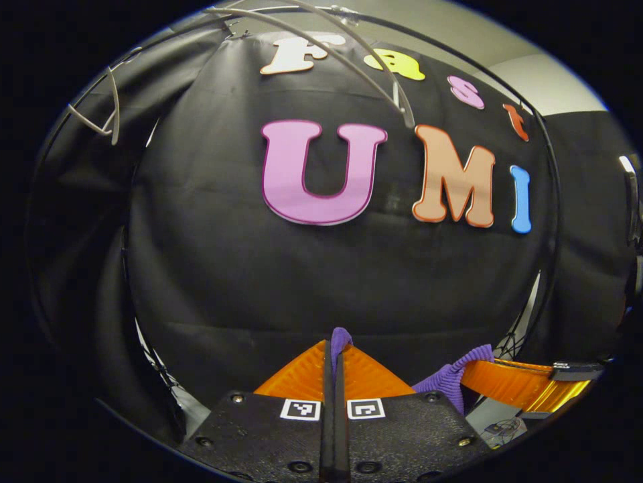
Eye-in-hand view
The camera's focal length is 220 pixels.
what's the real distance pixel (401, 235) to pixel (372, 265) It comes to 10.3 centimetres.
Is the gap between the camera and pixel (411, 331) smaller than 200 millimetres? No.
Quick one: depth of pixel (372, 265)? About 46.6 centimetres.
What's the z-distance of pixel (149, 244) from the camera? I'd estimate 36.9 centimetres.
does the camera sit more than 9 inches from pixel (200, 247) Yes.
